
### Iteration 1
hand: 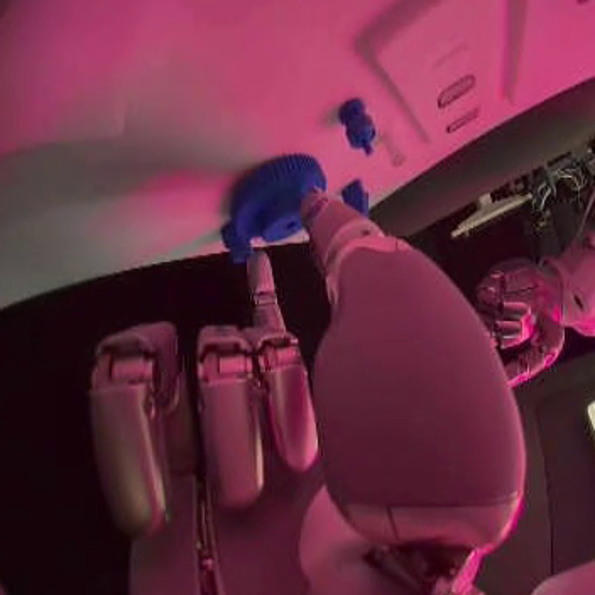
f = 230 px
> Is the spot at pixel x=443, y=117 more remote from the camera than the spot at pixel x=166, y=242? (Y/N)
N

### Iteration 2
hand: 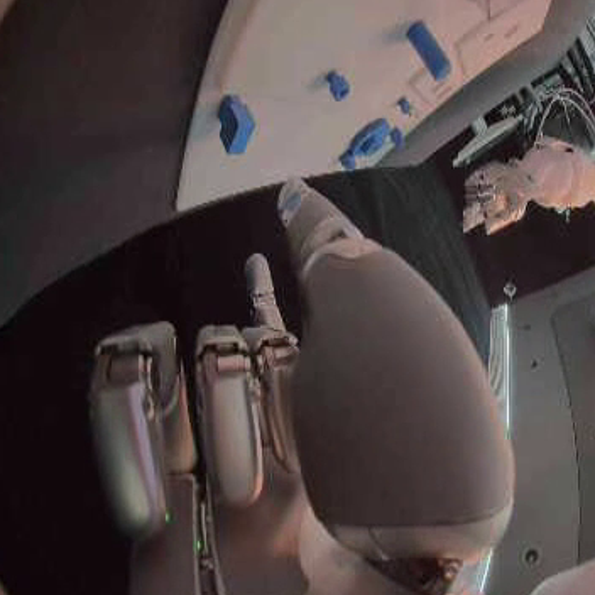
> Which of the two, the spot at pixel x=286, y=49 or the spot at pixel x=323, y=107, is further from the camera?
The spot at pixel x=323, y=107 is further.

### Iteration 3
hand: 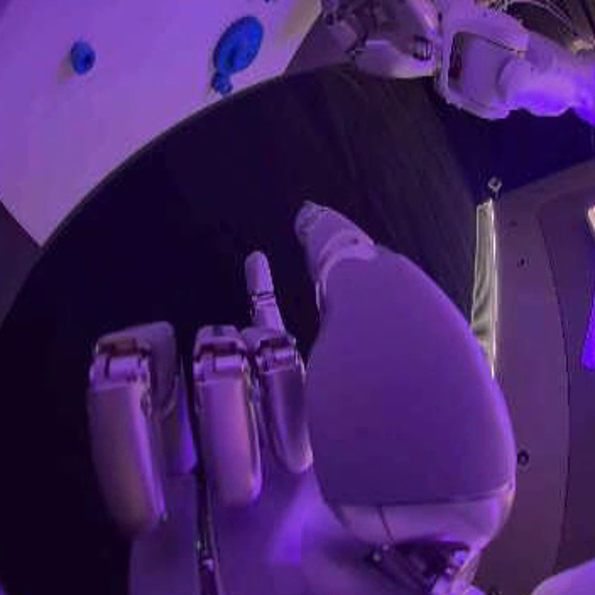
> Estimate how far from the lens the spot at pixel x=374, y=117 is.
Estimated at 1099 mm.
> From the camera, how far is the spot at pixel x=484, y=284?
Roughly 1528 mm.
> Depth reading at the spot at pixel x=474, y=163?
Depth: 1928 mm.
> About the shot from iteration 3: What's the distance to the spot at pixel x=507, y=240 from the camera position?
Somewhere near 1521 mm.
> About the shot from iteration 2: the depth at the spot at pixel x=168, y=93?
The spot at pixel x=168, y=93 sits about 97 mm away.
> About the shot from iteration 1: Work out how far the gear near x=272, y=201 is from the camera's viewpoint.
Around 124 mm.
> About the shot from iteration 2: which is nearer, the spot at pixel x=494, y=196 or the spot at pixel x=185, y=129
The spot at pixel x=185, y=129 is in front.
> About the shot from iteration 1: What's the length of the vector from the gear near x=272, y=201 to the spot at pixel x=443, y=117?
They're about 112 mm apart.
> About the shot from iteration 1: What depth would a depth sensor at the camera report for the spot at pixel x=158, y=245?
Roughly 135 mm.
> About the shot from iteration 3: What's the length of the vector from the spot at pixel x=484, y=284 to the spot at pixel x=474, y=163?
roughly 1292 mm
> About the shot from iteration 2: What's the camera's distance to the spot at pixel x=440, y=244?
Maybe 1531 mm.
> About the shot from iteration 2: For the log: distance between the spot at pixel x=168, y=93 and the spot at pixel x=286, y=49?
They're about 67 mm apart.
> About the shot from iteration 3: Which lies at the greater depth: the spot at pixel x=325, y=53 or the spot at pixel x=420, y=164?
The spot at pixel x=420, y=164 is further away.
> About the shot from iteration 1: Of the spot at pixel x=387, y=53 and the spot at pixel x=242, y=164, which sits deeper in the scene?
The spot at pixel x=242, y=164 is the farther one.
